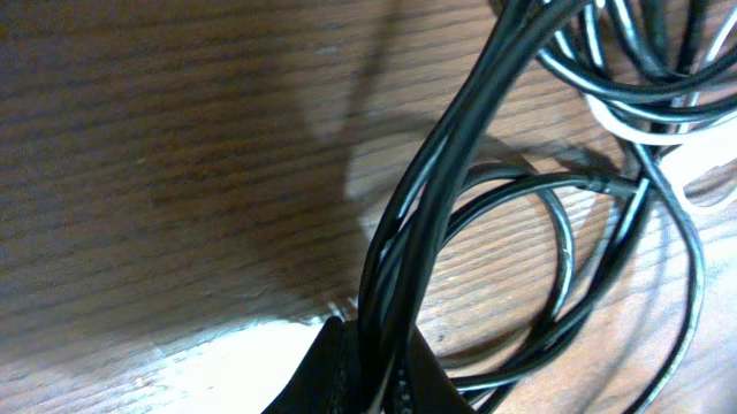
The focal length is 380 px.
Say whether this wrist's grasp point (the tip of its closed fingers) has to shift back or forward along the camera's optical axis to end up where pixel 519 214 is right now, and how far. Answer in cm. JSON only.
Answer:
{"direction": "forward", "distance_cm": 2.4}

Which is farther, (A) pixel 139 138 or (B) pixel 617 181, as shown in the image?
(B) pixel 617 181

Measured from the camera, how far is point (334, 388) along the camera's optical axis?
0.066 meters

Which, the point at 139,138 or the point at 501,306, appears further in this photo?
the point at 501,306

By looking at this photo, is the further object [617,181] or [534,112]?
[617,181]

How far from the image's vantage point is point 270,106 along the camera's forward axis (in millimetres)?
80

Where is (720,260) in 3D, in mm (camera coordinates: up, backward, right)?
(-26, -183, 172)

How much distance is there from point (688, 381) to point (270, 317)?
25.1cm

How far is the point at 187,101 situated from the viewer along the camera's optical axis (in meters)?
0.074

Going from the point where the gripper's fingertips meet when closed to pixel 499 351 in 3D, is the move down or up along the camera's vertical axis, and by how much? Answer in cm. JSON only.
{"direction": "down", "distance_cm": 2.0}

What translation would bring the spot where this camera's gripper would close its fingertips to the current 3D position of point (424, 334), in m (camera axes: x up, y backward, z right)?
(-0.007, -0.025, 0.018)

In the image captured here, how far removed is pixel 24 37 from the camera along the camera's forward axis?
62 mm

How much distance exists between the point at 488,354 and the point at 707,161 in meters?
0.117

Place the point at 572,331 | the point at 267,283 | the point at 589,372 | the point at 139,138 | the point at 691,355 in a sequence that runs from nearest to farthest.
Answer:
the point at 139,138
the point at 267,283
the point at 572,331
the point at 589,372
the point at 691,355

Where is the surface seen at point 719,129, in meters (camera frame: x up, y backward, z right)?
(0.029, -0.137, 0.129)

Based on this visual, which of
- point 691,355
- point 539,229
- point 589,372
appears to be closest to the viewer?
point 539,229

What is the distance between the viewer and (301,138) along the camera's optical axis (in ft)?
0.278

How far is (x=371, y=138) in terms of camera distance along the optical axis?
3.59 inches

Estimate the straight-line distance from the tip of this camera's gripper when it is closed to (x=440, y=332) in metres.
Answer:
0.037

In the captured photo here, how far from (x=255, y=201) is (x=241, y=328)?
3.4 centimetres

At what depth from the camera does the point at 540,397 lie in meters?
0.159

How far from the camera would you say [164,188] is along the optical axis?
77 mm

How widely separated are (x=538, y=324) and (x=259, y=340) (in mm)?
103

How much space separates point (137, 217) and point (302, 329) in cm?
5.0

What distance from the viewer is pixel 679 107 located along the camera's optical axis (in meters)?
0.117

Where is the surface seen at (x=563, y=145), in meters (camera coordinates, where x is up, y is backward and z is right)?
(0.020, -0.118, 0.061)
